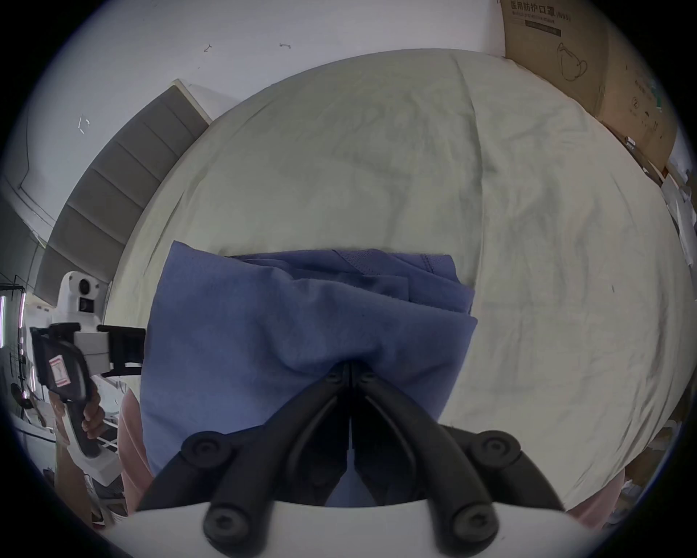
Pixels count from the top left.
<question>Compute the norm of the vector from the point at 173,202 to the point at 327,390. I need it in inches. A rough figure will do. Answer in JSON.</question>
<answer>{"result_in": 20}</answer>
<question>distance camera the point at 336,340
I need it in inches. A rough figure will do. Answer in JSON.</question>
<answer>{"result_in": 4}</answer>
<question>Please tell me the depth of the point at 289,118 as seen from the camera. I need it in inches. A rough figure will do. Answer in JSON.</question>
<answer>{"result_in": 11}</answer>
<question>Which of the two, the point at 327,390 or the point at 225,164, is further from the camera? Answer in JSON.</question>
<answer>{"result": "point at 225,164"}</answer>
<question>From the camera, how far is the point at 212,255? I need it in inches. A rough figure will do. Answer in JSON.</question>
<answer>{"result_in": 5}</answer>
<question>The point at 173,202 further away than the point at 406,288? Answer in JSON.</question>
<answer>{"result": true}</answer>
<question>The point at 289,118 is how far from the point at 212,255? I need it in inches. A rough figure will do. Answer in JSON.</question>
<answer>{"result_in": 12}</answer>
